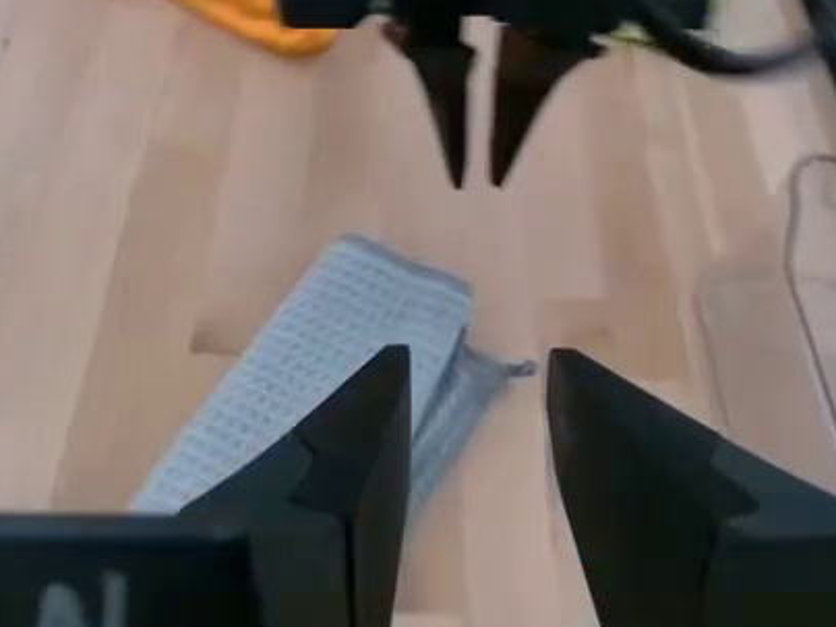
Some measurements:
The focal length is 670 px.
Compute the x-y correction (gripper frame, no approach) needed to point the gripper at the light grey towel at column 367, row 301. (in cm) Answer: 3.5 left / 8.1 down
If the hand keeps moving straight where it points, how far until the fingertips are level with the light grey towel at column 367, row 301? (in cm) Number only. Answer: 22.3
